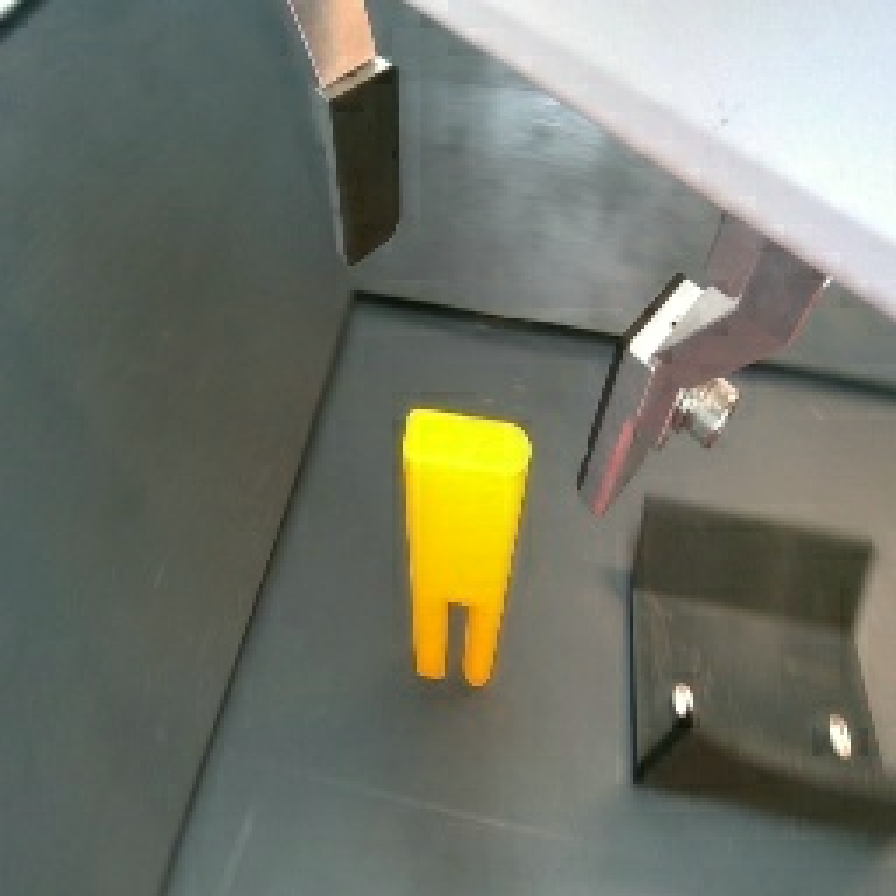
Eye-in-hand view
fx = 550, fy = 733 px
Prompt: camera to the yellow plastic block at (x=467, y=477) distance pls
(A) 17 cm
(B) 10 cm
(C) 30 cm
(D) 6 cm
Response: (A)

